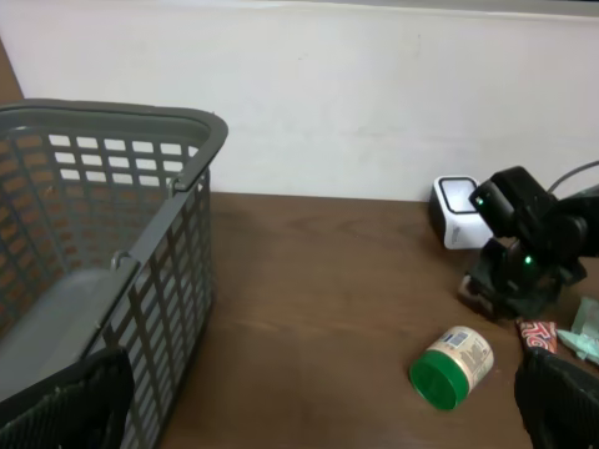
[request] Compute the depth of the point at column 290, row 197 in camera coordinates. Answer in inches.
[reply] about 32.7 inches
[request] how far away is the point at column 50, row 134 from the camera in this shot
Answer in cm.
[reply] about 49.1 centimeters
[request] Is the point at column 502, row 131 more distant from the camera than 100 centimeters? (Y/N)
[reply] N
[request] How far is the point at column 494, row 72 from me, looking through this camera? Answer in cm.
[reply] about 67.1 centimeters
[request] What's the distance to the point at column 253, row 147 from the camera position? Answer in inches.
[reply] about 30.9 inches
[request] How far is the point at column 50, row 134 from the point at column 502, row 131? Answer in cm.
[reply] about 71.6 centimeters
